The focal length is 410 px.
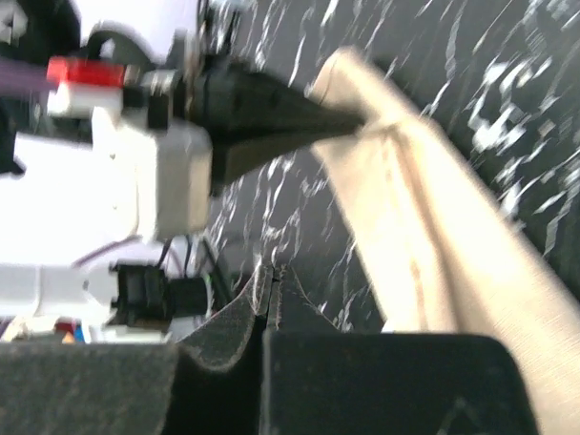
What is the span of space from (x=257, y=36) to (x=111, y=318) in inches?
14.54

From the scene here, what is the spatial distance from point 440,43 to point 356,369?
241mm

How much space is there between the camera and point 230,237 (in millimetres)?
544

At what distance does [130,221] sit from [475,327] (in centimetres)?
15.8

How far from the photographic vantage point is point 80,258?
802 mm

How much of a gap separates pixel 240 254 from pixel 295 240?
5.68 inches

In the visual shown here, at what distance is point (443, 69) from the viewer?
0.229 meters

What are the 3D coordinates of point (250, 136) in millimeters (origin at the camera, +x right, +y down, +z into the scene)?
(-21, -43, 223)

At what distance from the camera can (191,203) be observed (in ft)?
0.521

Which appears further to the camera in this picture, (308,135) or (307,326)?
(308,135)

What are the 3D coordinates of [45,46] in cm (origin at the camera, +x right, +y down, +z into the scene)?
(-11.3, -7.9, 19.1)

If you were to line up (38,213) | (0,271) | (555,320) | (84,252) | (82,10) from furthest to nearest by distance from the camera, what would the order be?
(84,252)
(38,213)
(82,10)
(0,271)
(555,320)

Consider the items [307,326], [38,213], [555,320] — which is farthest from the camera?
[38,213]

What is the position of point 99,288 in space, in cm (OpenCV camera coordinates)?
(-22.6, 8.4, 49.1)

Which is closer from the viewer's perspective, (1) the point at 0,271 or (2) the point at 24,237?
(1) the point at 0,271

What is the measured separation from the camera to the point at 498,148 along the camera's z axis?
0.198m

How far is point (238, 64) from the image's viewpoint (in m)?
0.244

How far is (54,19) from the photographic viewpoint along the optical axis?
189mm

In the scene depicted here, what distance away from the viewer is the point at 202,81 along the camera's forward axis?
0.628 feet

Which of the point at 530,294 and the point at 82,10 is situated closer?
the point at 530,294

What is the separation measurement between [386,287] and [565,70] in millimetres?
134

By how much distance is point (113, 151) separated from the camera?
151mm

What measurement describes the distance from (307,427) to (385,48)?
0.280 meters
